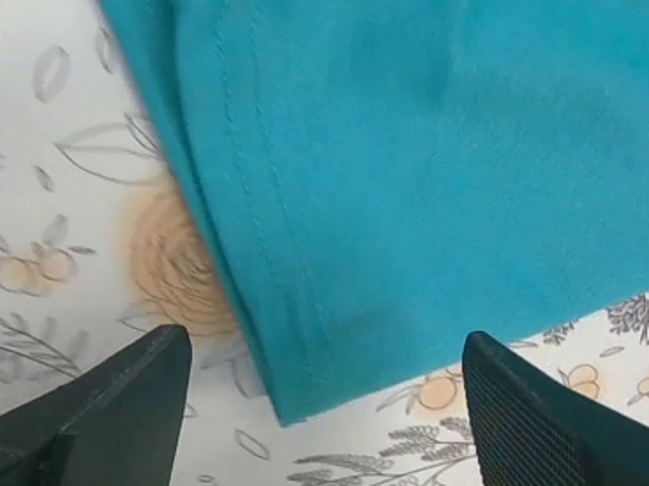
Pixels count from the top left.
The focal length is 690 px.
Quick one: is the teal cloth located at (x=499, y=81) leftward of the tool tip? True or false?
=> false
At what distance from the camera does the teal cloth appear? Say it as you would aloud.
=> seventeen centimetres
